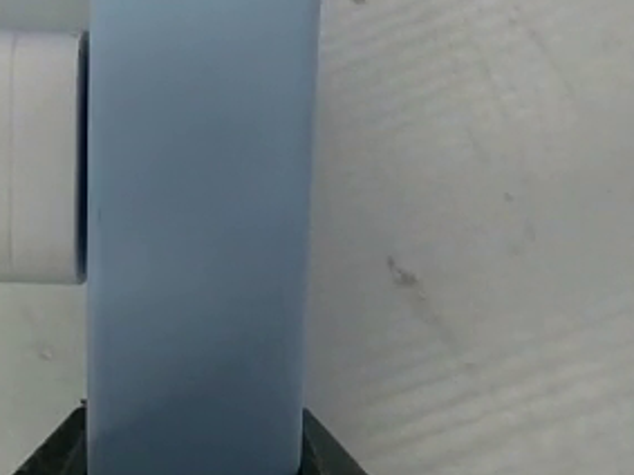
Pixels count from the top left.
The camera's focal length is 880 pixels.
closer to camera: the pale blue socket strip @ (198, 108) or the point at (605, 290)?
the pale blue socket strip @ (198, 108)
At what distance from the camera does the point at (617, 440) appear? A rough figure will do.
about 16 centimeters
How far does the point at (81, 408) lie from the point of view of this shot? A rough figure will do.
about 14 centimeters
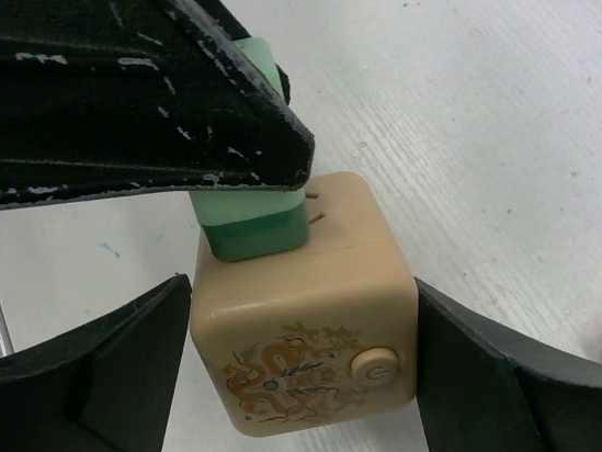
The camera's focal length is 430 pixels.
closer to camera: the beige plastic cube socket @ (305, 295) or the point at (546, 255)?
the beige plastic cube socket @ (305, 295)
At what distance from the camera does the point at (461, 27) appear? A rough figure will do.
about 21 centimeters
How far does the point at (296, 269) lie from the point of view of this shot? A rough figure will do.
about 10 centimeters
